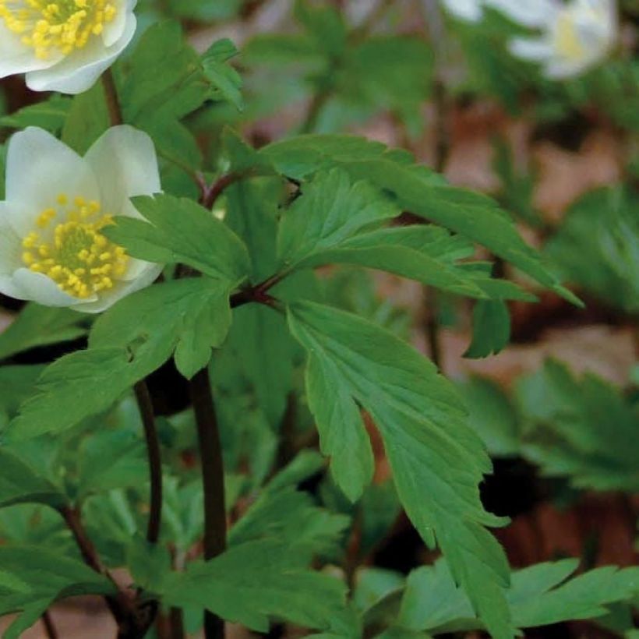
the plant stem at <152, 460> span across: 0.2 cm.
the flower center at <75, 248> real width: 1.5 cm.
true distance the white petal at <82, 65> to the plant stem at <152, 460>: 6.0 cm.
